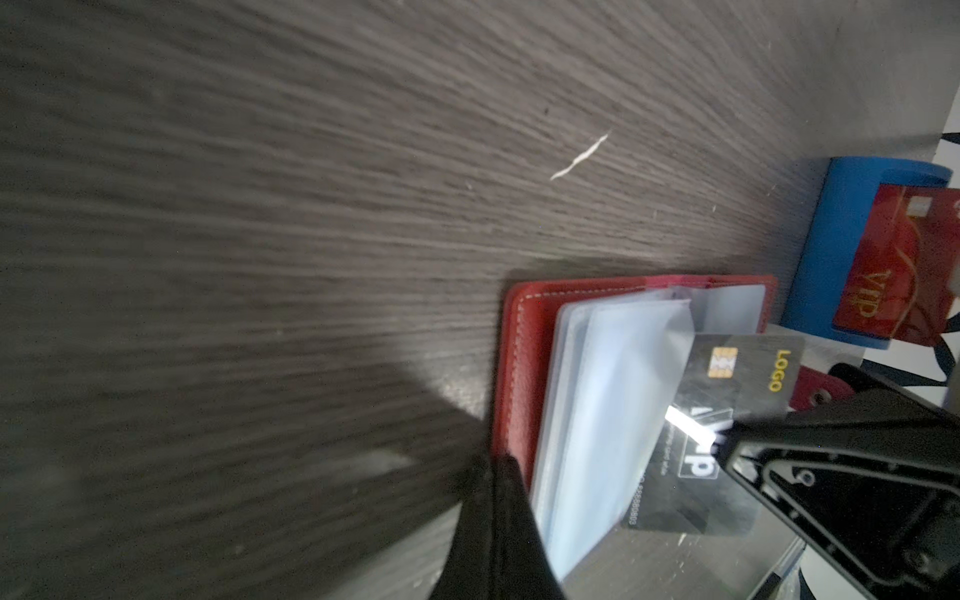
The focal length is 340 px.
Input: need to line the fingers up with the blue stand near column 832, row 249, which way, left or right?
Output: right
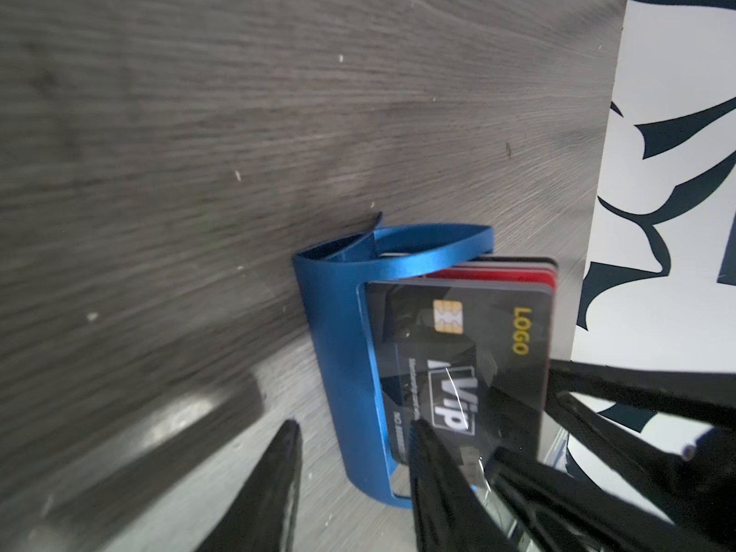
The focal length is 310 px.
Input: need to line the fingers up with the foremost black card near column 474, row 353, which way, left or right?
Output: right
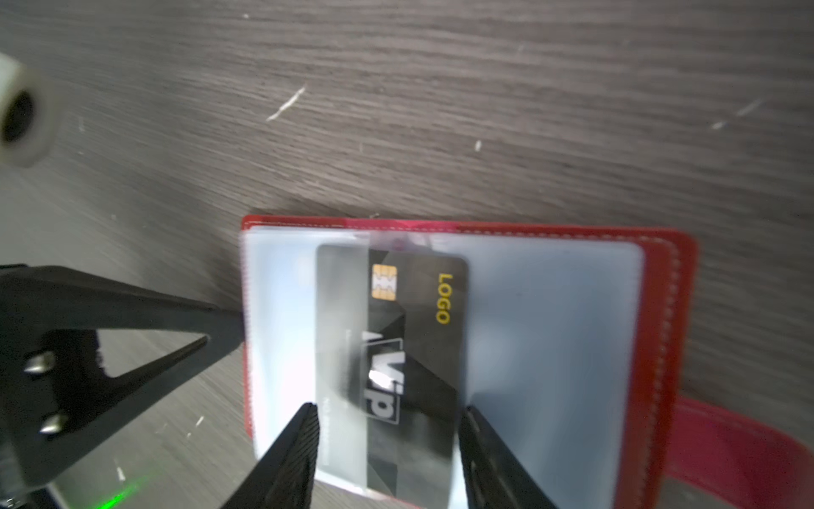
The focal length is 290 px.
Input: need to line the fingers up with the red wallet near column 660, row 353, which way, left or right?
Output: right
